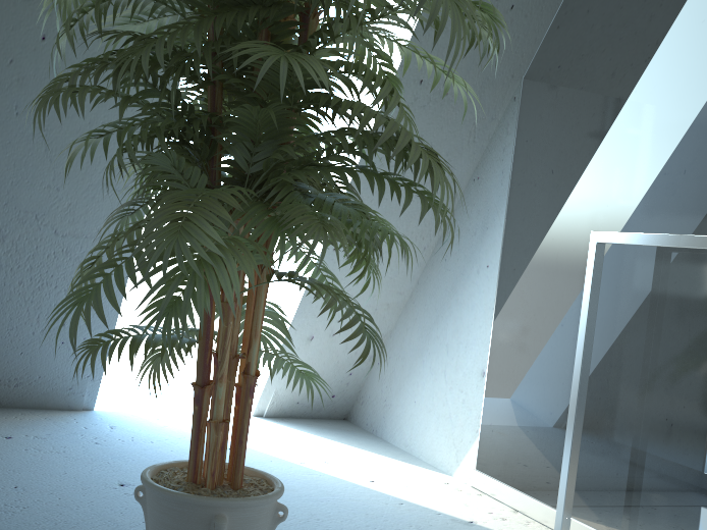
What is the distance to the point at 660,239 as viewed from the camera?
2.22m

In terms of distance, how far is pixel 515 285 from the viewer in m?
2.94

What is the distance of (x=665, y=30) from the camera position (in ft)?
8.06

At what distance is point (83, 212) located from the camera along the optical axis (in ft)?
9.46

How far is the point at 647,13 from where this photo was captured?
2.53 m

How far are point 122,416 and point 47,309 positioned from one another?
1.93 feet

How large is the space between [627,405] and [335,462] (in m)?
1.10

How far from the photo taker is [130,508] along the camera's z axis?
92.1 inches

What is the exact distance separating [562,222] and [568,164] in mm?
175

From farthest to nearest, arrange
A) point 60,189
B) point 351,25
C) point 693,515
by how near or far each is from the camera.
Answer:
point 60,189 → point 693,515 → point 351,25

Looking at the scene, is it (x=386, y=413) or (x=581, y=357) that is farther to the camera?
(x=386, y=413)

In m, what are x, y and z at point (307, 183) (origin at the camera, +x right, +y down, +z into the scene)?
(-0.08, -0.14, 1.53)

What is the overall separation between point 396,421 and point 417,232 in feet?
2.50

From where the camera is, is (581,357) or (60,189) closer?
(581,357)

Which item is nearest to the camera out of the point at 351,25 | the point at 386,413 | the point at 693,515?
the point at 351,25

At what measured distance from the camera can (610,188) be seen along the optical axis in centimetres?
259

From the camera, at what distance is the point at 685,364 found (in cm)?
228

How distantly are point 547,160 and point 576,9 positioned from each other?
458 millimetres

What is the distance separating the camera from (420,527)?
251 centimetres

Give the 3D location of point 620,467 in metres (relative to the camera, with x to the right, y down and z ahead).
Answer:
(0.71, 0.54, 2.44)

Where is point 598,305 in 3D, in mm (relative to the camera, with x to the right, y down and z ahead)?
(684, 113, 2583)

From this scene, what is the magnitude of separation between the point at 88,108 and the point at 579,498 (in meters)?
1.81

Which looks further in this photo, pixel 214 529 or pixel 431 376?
pixel 431 376
